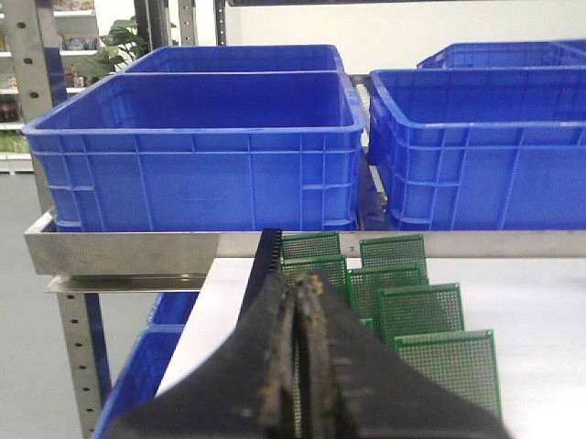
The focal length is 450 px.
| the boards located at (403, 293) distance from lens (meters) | 0.34 |
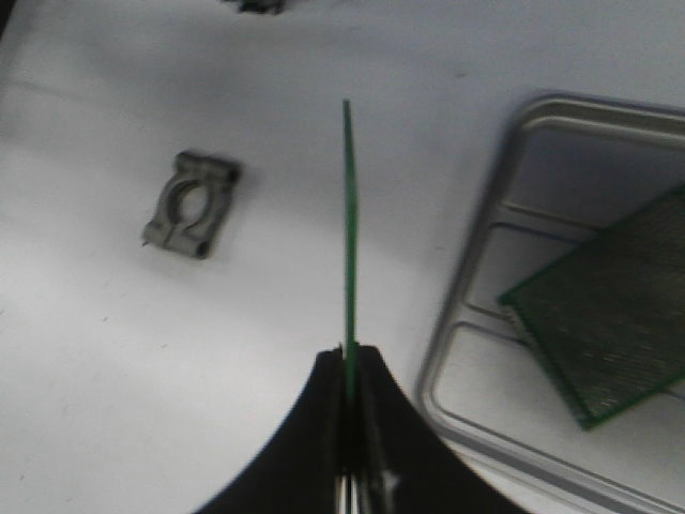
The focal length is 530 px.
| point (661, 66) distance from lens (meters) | 0.21 |
